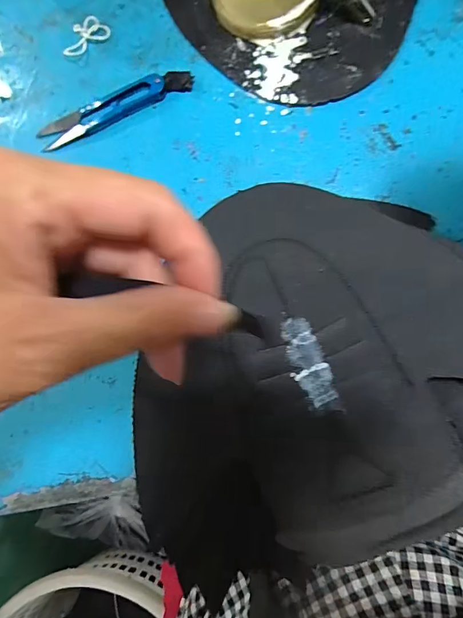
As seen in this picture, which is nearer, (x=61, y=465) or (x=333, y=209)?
(x=333, y=209)

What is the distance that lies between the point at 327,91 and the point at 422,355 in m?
0.20

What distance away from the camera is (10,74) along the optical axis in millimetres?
312

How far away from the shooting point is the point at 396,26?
27.9cm

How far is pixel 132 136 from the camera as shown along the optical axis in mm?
296

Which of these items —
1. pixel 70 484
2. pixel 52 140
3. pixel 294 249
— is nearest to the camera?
pixel 294 249

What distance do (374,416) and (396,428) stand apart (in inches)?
0.42

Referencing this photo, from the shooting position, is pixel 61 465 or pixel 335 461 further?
pixel 61 465

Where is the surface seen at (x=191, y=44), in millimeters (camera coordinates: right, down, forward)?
(-31, -204, 295)

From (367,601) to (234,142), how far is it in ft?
1.04

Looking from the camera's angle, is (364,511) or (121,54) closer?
(364,511)

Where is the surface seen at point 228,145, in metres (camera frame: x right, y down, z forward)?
(-0.002, -0.123, 0.288)

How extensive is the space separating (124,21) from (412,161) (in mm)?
251

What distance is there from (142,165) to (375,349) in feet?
0.71

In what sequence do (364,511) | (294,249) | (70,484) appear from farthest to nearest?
1. (70,484)
2. (294,249)
3. (364,511)

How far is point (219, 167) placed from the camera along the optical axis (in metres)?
0.29

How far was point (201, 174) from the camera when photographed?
0.29m

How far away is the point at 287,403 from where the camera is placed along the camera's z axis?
189 mm

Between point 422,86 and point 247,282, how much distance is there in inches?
8.16

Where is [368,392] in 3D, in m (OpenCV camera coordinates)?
(0.065, 0.040, 0.181)

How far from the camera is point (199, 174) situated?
28.6 cm

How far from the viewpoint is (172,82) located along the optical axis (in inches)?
11.32

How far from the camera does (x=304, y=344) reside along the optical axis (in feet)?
0.63
